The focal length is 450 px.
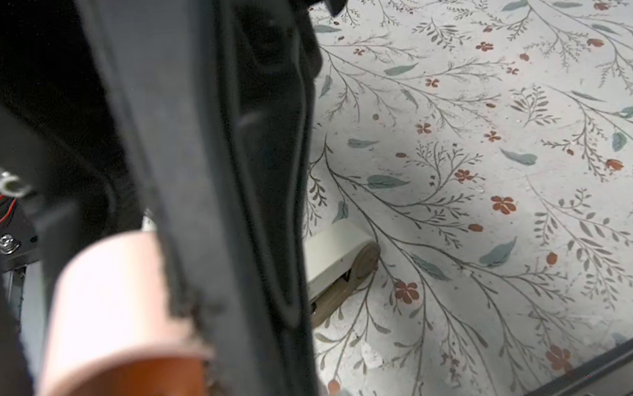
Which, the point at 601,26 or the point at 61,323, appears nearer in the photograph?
the point at 61,323

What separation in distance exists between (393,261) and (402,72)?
206 mm

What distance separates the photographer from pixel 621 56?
405 mm

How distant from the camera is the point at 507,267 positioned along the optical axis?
275 millimetres

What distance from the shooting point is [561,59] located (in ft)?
1.35

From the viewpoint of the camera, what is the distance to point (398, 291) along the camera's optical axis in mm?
273

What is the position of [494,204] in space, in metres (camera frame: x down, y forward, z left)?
(0.004, 0.308, -0.125)

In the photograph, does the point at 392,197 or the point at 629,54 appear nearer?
the point at 392,197

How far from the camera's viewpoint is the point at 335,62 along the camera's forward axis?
0.45 m

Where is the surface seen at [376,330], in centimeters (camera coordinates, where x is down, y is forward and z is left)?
(7.1, 25.8, -3.5)

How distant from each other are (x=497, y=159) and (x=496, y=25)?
0.19m

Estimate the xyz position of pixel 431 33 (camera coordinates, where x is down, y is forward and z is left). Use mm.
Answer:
(-160, 463, -120)

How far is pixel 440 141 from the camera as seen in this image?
1.168 feet

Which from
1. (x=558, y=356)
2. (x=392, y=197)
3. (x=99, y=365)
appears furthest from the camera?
(x=392, y=197)

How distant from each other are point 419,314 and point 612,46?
33.8 cm

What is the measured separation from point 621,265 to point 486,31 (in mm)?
278

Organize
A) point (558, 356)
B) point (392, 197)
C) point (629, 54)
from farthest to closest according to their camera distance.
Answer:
point (629, 54) > point (392, 197) > point (558, 356)

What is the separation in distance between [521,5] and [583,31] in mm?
78

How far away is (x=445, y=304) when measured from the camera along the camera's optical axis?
263 mm

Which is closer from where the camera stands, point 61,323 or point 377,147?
point 61,323

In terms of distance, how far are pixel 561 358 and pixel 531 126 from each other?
0.19 metres

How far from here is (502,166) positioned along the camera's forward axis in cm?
33.1

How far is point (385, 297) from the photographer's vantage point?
27.1 cm
